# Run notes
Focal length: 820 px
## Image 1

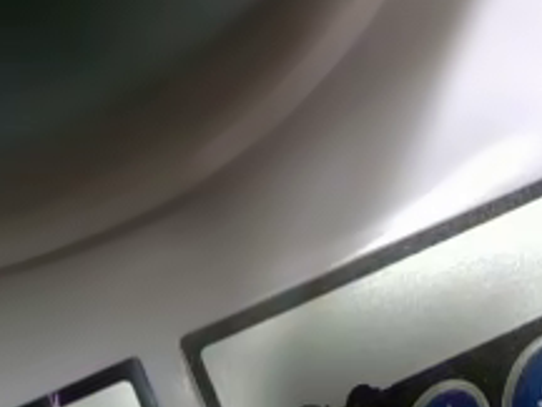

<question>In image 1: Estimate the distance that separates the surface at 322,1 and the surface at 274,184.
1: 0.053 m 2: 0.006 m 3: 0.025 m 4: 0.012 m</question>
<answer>3</answer>
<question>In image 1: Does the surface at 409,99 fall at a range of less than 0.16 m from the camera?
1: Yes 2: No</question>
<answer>1</answer>
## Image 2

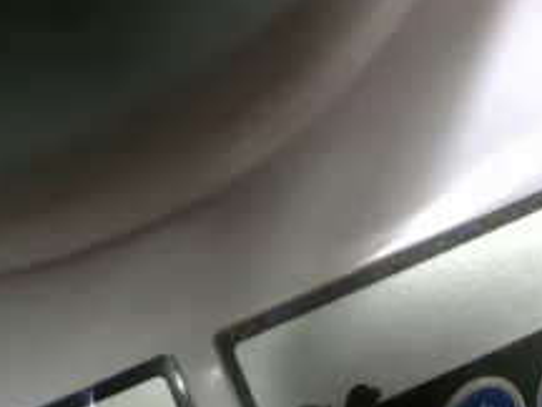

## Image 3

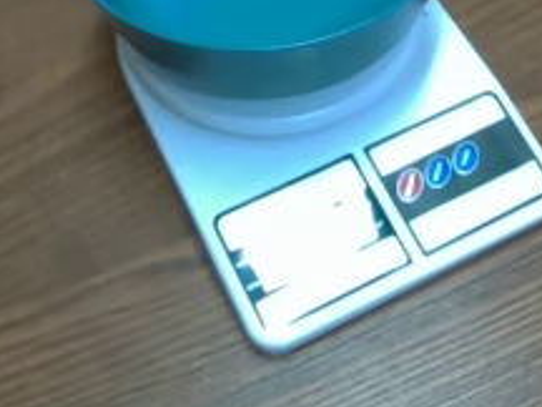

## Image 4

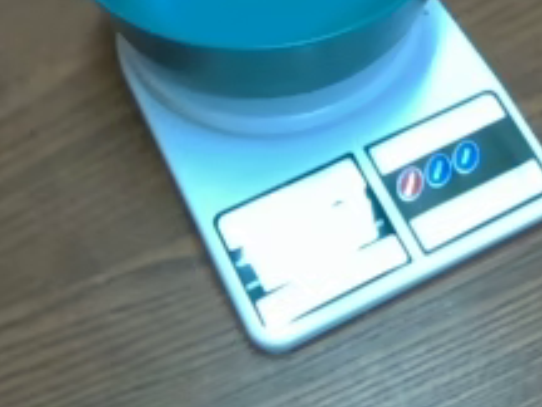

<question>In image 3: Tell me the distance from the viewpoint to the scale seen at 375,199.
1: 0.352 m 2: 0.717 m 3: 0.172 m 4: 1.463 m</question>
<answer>1</answer>
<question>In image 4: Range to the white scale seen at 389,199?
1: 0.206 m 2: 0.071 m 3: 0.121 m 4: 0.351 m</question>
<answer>4</answer>
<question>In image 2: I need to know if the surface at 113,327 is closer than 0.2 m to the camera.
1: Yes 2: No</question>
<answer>1</answer>
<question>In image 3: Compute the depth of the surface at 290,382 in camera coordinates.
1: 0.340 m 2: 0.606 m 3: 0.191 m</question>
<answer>1</answer>
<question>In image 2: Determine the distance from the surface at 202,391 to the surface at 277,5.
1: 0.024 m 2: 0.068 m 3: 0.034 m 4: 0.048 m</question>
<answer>4</answer>
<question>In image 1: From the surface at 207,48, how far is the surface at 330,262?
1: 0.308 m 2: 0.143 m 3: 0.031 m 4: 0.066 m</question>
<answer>3</answer>
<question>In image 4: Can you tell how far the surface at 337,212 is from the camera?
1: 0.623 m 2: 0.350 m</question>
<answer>2</answer>
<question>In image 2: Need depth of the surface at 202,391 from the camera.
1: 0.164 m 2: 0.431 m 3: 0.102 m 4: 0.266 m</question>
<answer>3</answer>
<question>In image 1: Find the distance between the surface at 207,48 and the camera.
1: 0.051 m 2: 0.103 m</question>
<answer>2</answer>
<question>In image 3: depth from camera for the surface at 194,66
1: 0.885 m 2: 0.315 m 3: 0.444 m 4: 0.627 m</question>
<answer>2</answer>
